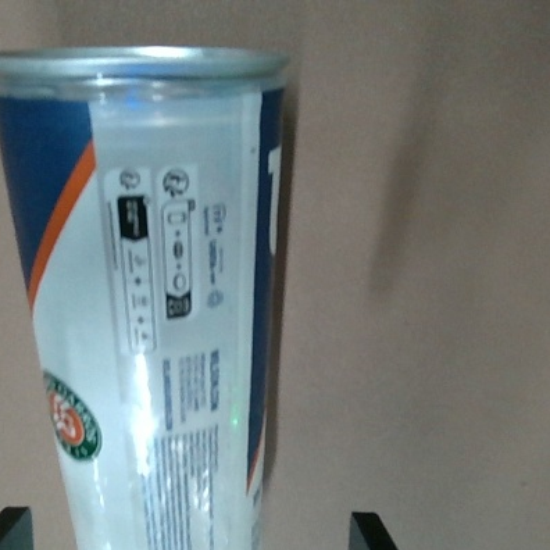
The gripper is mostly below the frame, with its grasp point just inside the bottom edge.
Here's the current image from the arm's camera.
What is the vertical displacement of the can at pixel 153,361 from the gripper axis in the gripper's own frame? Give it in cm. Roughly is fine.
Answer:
6cm up.
